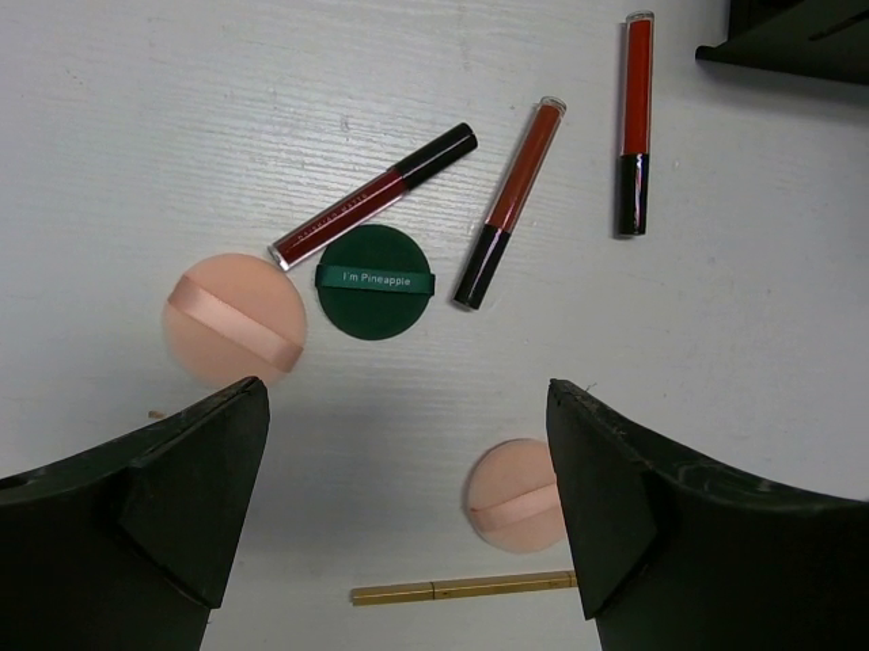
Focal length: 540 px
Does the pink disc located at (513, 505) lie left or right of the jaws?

The answer is right.

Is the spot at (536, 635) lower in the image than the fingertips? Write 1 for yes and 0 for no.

1.

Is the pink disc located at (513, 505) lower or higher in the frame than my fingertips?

In the frame, the pink disc located at (513, 505) appears lower than the fingertips.

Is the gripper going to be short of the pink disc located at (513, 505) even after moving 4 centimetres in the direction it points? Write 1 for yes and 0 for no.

0

